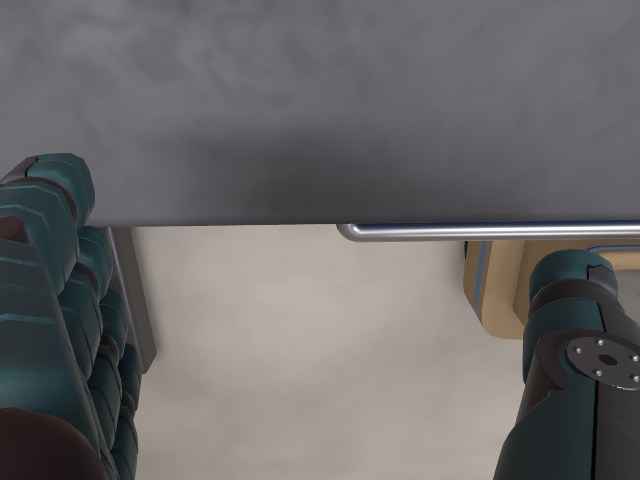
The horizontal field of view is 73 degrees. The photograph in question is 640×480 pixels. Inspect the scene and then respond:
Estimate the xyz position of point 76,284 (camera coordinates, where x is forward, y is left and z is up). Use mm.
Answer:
(127, 72, -13)

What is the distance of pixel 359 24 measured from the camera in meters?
0.225

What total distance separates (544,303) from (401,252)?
1251 mm

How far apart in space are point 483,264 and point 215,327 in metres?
0.908

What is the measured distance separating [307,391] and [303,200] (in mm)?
1484

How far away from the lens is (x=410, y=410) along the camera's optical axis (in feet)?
5.454

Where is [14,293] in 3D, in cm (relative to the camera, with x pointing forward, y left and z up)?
(6.7, 4.7, -0.8)

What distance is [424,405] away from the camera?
165.1cm

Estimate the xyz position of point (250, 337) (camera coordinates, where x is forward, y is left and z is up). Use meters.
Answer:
(1.522, 0.246, -0.345)

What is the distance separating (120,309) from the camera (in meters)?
0.173

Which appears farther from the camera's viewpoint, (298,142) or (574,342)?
(298,142)

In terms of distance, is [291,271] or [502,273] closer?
[502,273]

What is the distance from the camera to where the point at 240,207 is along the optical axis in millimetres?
268

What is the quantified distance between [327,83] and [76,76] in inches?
5.43

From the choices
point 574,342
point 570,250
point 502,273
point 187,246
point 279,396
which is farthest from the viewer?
point 279,396

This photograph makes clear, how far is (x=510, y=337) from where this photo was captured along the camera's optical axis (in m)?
1.273

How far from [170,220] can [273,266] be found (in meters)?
1.138

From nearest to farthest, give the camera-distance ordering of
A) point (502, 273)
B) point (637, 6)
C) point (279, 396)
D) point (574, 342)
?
point (574, 342)
point (637, 6)
point (502, 273)
point (279, 396)

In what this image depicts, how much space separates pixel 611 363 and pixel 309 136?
18.7 cm

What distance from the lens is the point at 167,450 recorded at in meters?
1.758

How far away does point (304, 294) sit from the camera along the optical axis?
144.8 cm

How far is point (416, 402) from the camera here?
1.645 metres

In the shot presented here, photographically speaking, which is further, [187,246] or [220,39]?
[187,246]
